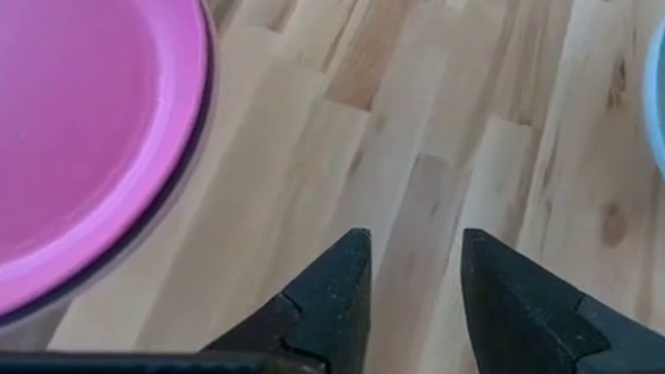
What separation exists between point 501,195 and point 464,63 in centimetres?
11.5

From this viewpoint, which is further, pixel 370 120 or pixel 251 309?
pixel 370 120

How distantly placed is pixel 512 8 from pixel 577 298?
413 mm

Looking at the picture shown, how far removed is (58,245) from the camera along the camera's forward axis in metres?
0.190

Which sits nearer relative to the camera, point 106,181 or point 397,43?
point 106,181

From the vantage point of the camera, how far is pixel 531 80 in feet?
1.329

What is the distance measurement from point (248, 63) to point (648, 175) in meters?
0.324

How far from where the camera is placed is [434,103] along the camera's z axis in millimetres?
401

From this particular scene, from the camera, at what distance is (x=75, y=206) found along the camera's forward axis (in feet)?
0.647

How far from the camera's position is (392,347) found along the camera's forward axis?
0.344 meters

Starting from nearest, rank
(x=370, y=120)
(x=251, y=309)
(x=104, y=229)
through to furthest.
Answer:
1. (x=104, y=229)
2. (x=251, y=309)
3. (x=370, y=120)

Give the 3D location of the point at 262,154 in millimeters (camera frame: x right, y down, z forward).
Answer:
(-51, -25, 391)

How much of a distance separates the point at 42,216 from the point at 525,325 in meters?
0.183

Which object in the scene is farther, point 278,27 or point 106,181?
point 278,27

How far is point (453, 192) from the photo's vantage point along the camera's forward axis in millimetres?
376

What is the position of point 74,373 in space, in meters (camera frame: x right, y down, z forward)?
(-0.017, 0.012, 0.037)

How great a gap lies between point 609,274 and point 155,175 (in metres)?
0.313

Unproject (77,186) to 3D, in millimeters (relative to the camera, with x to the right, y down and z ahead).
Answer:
(-94, -1, 201)

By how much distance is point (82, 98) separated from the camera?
0.215 meters

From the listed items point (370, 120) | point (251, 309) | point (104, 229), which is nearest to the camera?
point (104, 229)

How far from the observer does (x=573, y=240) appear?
0.362 meters

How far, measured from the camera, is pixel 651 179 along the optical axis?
0.375 meters

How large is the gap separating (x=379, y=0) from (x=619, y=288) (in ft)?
0.963
